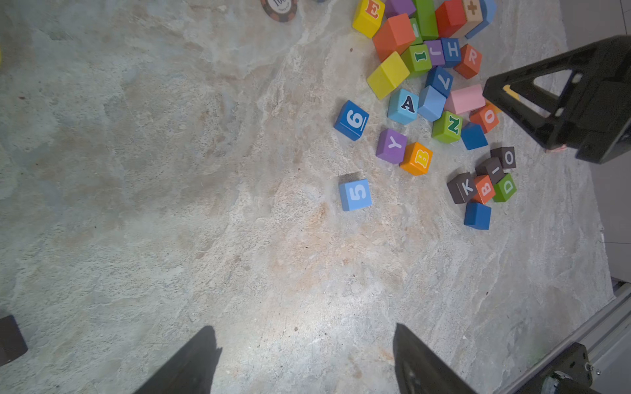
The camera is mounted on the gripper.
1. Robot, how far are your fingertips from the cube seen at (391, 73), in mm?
259 mm
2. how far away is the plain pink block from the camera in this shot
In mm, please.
296 mm
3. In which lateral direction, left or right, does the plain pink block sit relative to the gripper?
right
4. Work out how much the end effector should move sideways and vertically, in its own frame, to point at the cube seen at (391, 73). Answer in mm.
94 mm to the right / 102 mm up
